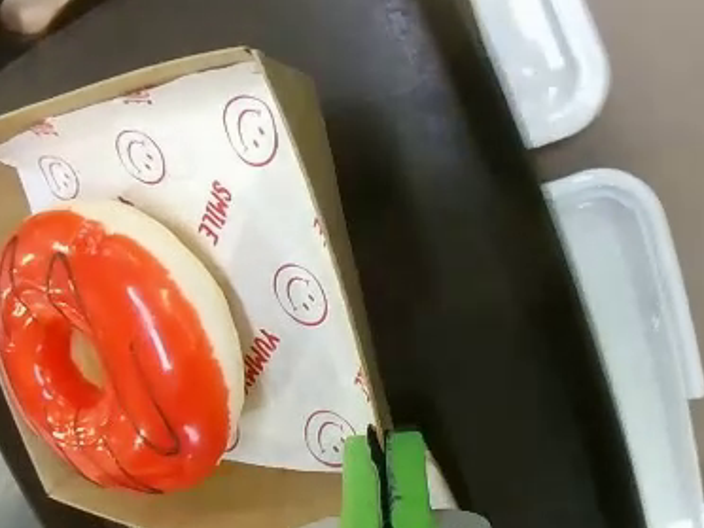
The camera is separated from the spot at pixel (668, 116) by 430 millimetres.
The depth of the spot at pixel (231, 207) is 168 millimetres.
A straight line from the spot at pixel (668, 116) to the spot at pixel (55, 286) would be 409 millimetres long.
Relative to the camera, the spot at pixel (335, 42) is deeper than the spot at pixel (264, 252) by 71 millimetres.
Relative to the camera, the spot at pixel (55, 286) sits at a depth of 165 millimetres.
